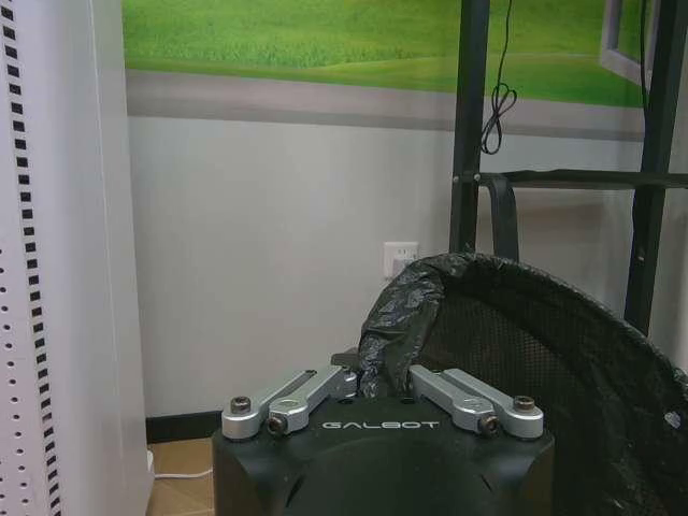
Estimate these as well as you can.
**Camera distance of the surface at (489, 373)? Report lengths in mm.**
Roughly 281 mm.

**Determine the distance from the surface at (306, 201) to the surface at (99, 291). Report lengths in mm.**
I'd say 542 mm.

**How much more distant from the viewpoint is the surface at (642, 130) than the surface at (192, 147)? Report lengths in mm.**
The surface at (642, 130) is farther by 264 mm.

